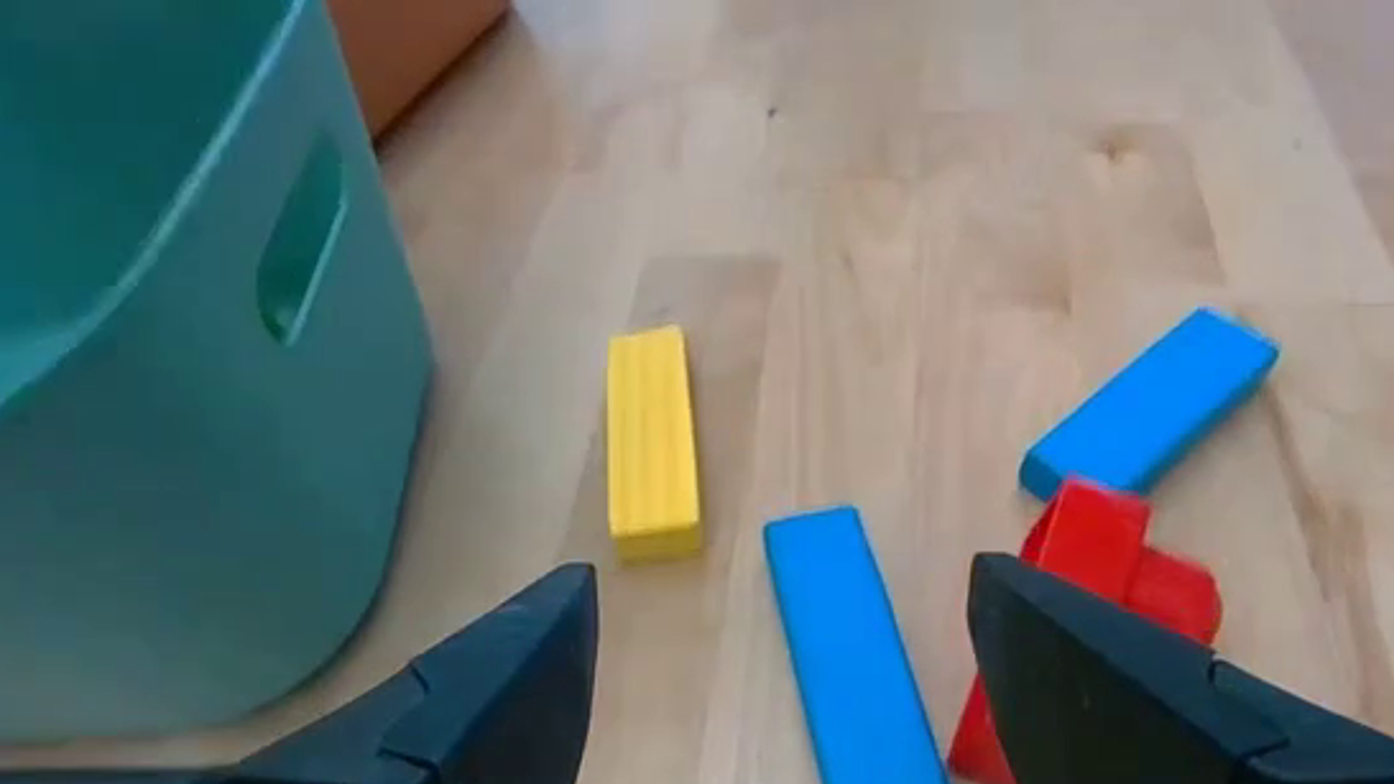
For the yellow bar at (652, 440), is its width over 0.06 m? Return JSON. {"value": false}
Hey, which is nearer the camera, the blue bar at (856, 670) or the yellow bar at (652, 440)? Return JSON. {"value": "blue bar"}
